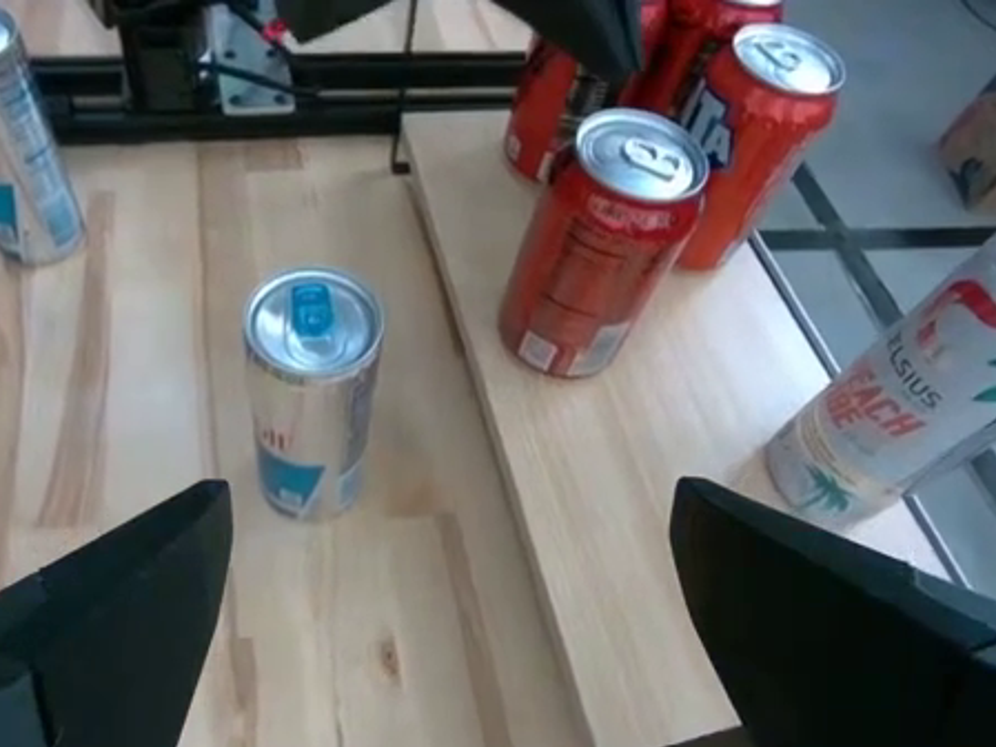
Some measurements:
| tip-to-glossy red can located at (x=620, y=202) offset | 0.07 metres to the right, 0.03 metres up, 0.19 metres forward |
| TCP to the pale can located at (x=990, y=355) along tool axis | 0.13 metres |
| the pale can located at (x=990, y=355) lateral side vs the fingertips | right |
